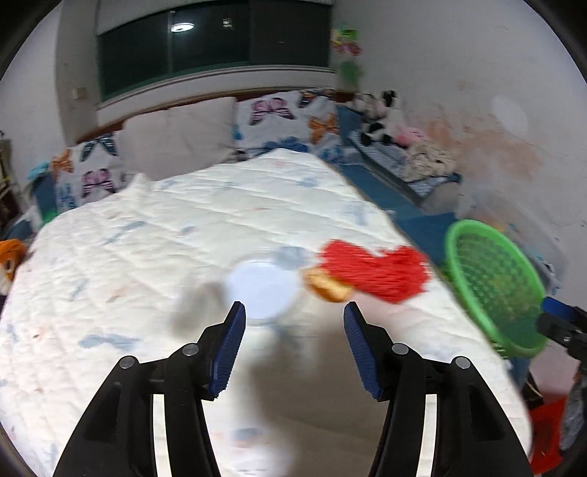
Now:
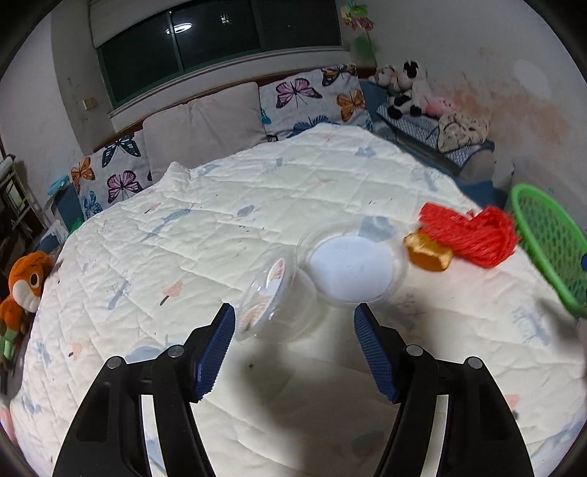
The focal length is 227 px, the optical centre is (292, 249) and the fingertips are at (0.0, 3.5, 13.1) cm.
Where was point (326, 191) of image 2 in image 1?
[258, 218]
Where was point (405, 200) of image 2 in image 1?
[328, 232]
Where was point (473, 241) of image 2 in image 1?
[373, 278]
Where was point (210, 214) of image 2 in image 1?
[159, 229]
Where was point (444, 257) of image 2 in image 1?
[342, 290]
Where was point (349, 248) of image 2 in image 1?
[259, 274]
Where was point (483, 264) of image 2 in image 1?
[386, 298]
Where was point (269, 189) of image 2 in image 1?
[211, 212]
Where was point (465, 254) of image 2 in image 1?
[365, 289]
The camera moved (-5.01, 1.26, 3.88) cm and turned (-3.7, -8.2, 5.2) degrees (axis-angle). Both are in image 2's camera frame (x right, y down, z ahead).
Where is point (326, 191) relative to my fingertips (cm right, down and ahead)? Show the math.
In image 1: (258, 218)
Lens distortion: small
Without the rotation = (258, 218) rotated by (3.7, 8.2, -5.2) degrees = (287, 205)
Parallax in x = 287 - 326 = -39 px
Pixels from centre = 287 - 292 = -5 px
Depth = (focal length × move right - pixels from centre × move ahead) / parallax = (227 × (-5.01) - (-5) × 3.88) / (-39) = (-1137.27 - (-19.4)) / (-39) = -1117.87 / (-39) = 28.7 cm
Right of the camera ≈ 4.4 cm
Down from the camera ≈ -7.6 cm
From the fingertips = (right, down, depth) - fingertips = (4.4, -7.6, 28.7) - (0.0, 3.5, 13.1) = (4.4, -11.1, 15.6) cm
Between the fingers? no
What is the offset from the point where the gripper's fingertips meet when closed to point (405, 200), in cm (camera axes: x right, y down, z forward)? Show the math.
In image 1: (328, 232)
Lens distortion: too large to triangulate
Depth by eye ≈ 24.5 cm
Right of the camera ≈ 13.7 cm
Down from the camera ≈ -6.0 cm
From the fingertips = (right, down, depth) - fingertips = (13.7, -6.0, 24.5) - (0.0, 3.5, 13.1) = (13.7, -9.5, 11.4) cm
Between the fingers? no
